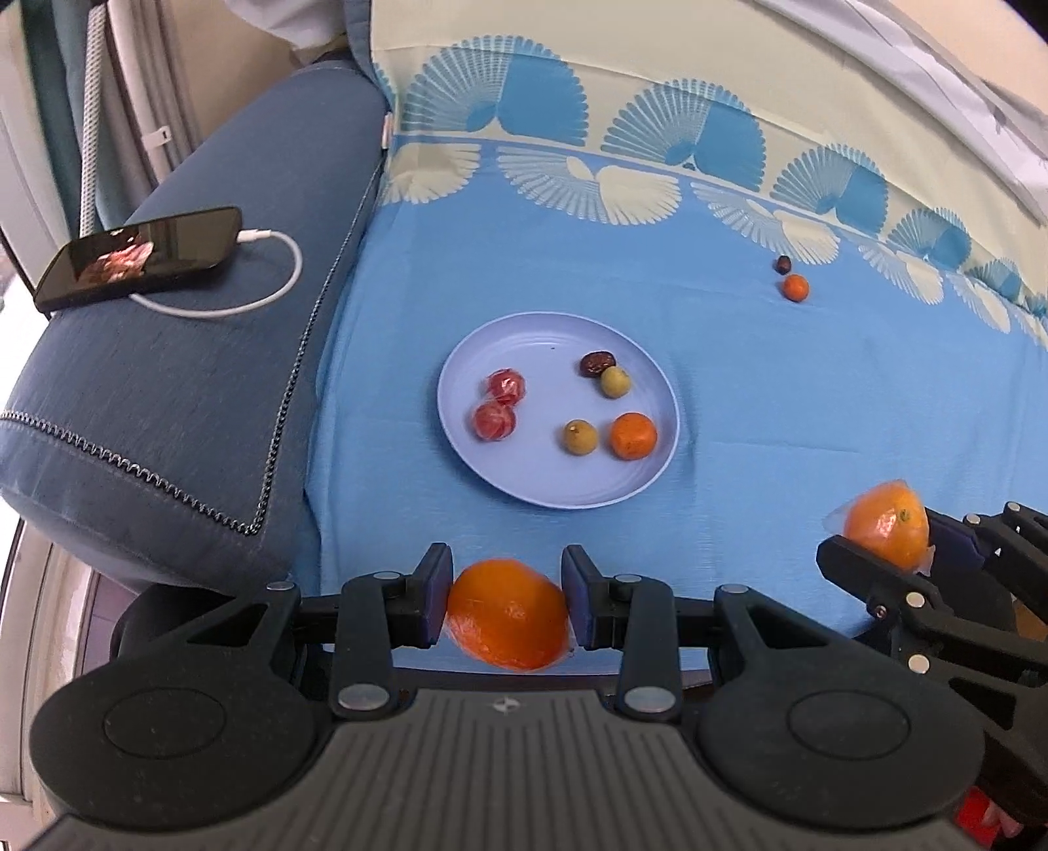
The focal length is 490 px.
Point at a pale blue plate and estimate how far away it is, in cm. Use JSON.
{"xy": [524, 340], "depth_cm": 43.3}
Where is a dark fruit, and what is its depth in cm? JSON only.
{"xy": [783, 264], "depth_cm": 55.0}
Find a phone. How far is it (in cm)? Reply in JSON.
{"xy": [138, 256], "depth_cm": 23.5}
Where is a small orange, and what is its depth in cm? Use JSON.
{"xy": [633, 436], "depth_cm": 36.5}
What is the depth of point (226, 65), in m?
0.608
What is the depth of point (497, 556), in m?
0.332
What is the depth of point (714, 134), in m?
0.584
